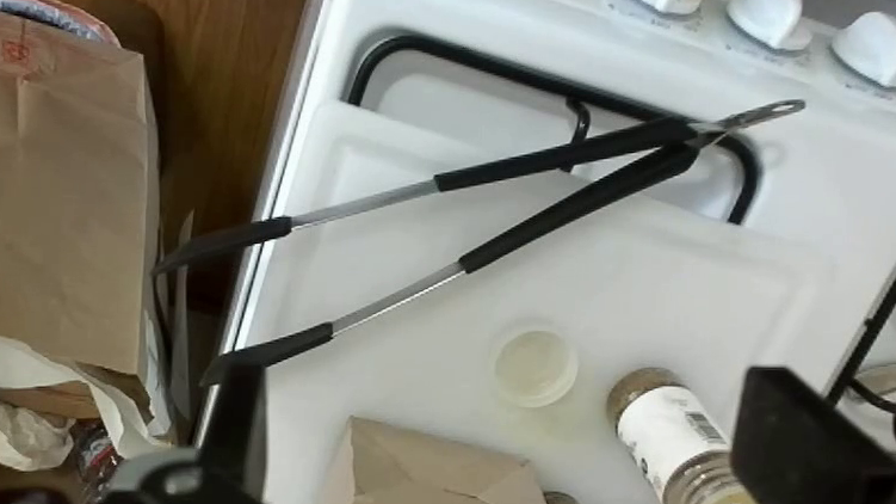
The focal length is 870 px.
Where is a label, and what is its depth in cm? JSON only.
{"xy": [672, 431], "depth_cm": 42.3}
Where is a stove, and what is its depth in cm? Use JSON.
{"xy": [851, 140], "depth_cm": 46.9}
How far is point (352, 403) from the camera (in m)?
0.480
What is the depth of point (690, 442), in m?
0.411
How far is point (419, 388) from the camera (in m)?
0.477
